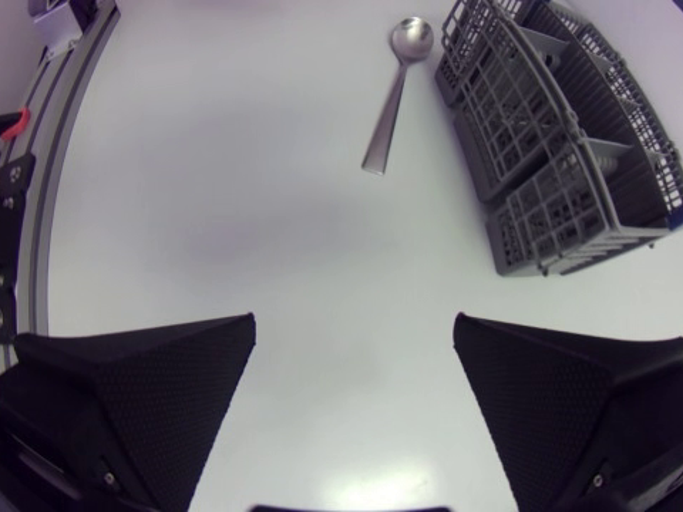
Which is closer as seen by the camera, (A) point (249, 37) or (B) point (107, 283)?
(B) point (107, 283)

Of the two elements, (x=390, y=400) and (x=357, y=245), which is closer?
(x=390, y=400)

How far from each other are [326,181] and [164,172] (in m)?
0.129

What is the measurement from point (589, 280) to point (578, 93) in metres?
0.166

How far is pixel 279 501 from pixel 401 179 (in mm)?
248

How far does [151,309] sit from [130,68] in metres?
0.260

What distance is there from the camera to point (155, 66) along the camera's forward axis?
0.825 ft

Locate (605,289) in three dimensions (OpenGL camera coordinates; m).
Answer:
(0.249, -0.036, -0.231)

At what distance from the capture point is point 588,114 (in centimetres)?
16.9

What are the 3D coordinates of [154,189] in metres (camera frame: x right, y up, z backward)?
(-0.145, 0.049, -0.216)

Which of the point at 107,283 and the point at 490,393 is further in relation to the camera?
the point at 107,283

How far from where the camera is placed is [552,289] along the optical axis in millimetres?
225

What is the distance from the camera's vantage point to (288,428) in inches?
7.18

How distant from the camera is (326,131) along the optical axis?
24.3 centimetres

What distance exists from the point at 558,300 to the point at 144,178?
1.149 ft

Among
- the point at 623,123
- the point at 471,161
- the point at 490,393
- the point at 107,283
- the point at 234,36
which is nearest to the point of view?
the point at 490,393

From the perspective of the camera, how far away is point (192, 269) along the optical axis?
0.204 m

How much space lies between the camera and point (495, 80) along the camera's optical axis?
17.8cm

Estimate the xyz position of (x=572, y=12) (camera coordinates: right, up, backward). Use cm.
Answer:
(21.5, 22.8, -17.7)

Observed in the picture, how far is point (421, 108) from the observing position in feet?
0.852

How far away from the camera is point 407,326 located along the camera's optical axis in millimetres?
208

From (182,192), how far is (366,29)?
0.255 metres

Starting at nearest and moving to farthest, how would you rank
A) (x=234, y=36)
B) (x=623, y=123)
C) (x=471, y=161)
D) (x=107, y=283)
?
(x=623, y=123) → (x=107, y=283) → (x=471, y=161) → (x=234, y=36)
